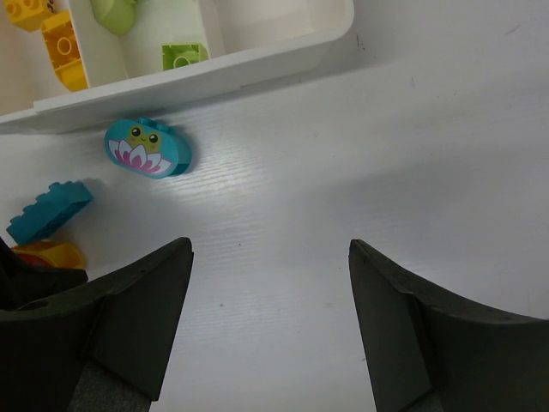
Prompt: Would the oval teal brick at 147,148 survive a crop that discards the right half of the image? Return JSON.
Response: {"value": "yes"}

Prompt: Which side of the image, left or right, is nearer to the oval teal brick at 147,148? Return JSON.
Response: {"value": "left"}

